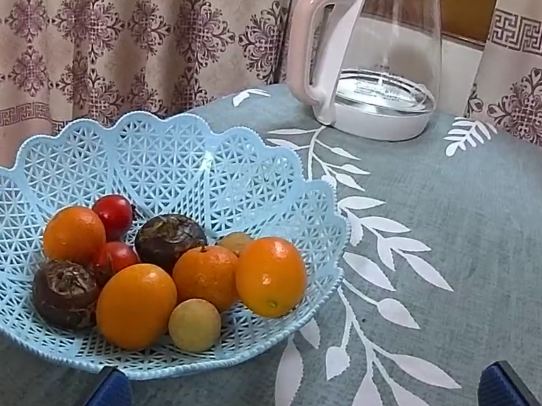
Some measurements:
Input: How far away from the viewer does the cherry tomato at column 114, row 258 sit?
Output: 22.1 centimetres.
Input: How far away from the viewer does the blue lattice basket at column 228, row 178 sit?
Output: 30.3 centimetres.
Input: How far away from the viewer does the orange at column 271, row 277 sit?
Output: 20.4 centimetres.
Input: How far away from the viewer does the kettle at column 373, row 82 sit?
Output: 49.2 centimetres.
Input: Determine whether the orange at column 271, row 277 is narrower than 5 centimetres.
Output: Yes.
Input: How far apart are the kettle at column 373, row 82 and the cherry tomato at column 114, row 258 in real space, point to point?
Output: 38.4 centimetres.
